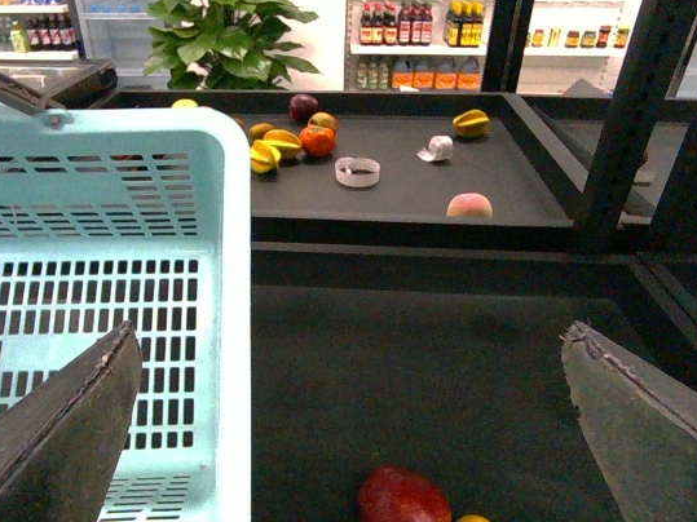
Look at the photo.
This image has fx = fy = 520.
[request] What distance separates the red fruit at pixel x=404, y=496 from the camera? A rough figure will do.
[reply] ~470 mm
